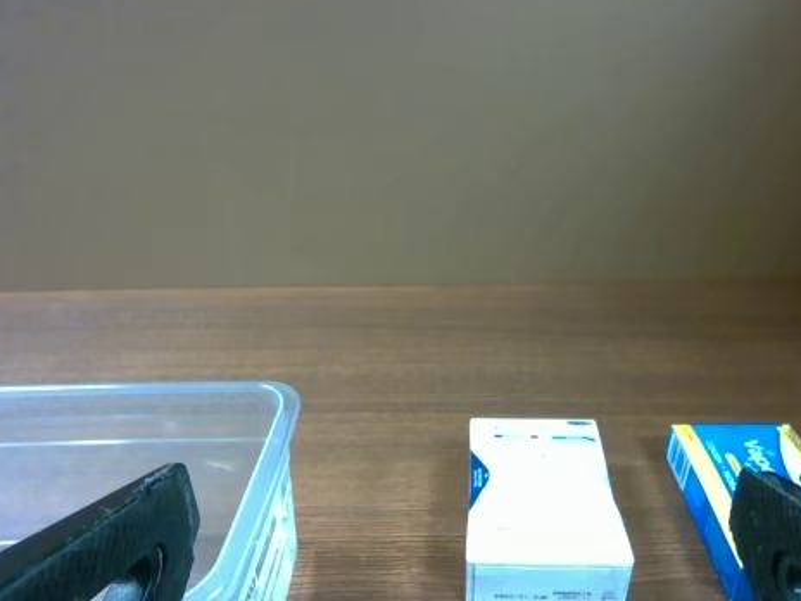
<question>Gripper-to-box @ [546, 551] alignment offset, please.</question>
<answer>1.2 in to the right and 6.0 in down</answer>
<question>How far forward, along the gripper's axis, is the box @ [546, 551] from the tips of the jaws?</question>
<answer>4.6 in</answer>
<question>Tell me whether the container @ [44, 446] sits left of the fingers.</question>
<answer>yep</answer>
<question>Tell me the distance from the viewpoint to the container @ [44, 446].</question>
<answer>11.4 in</answer>
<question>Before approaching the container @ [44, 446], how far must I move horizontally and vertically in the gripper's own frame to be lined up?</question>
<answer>9.0 in to the left and 4.9 in down</answer>
